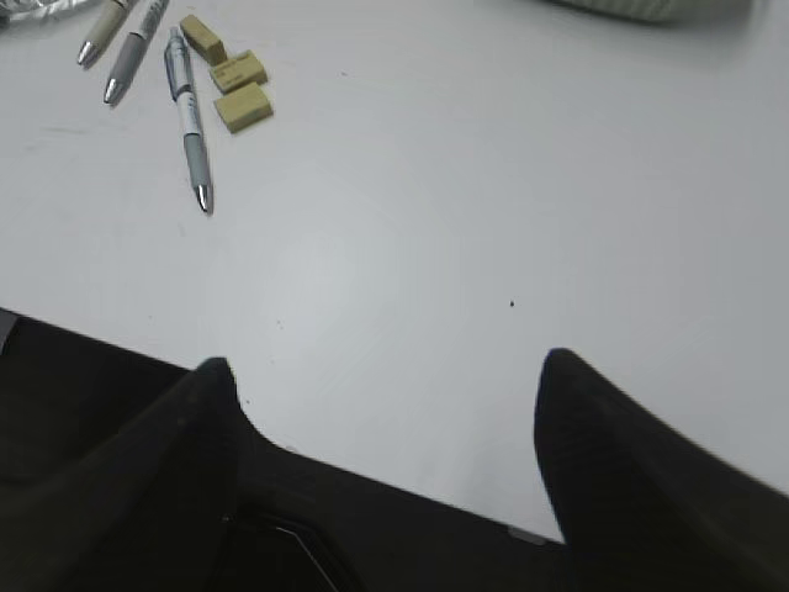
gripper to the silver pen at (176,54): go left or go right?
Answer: Left.
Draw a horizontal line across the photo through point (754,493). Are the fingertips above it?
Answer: Yes.
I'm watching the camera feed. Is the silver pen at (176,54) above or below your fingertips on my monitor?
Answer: Above.
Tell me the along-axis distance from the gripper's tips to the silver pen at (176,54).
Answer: About 33.3 cm.
